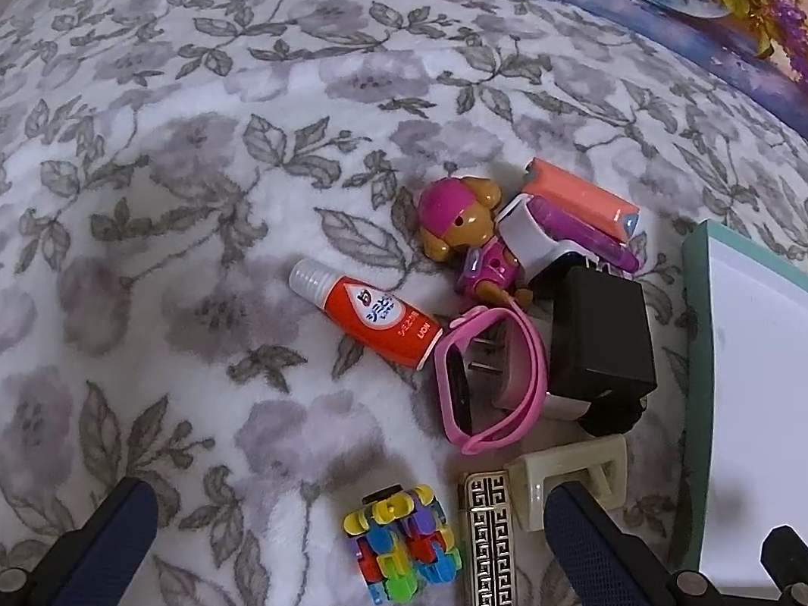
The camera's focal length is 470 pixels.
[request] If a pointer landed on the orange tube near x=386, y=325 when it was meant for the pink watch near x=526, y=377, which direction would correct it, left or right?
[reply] right
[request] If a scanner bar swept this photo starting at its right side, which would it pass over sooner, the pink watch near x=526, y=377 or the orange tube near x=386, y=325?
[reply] the pink watch
